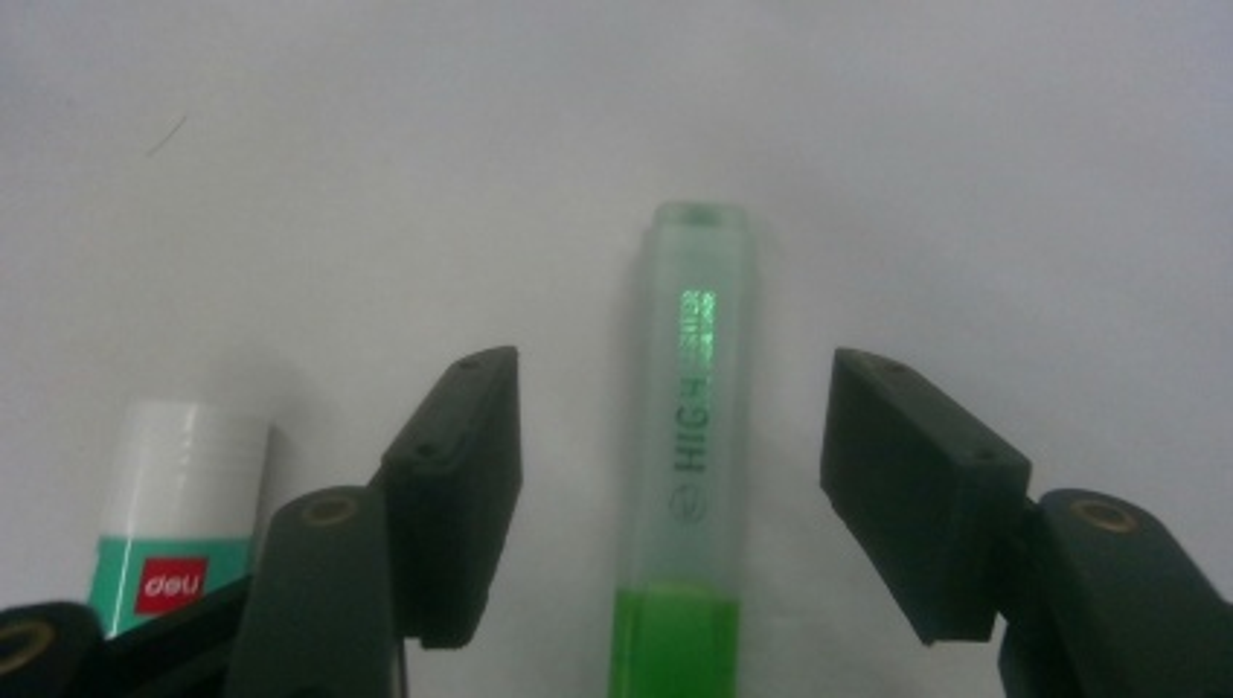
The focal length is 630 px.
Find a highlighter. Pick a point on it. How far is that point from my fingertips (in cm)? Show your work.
Where the fingertips would meet: pixel (664, 398), depth ≈ 11.2 cm
Highlighter: pixel (679, 600), depth ≈ 11.6 cm
Ahead = object depth - fingertip depth = 11.6 - 11.2 = 0.4 cm
Right of the fingertips ≈ 0.3 cm
Down from the fingertips ≈ 3.8 cm
Total distance = √(ahead² + right² + down²) = √(0.4² + 0.3² + 3.8²) = 3.8 cm
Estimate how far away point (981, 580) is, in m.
0.070
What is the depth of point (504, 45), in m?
0.165
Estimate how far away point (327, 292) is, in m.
0.152
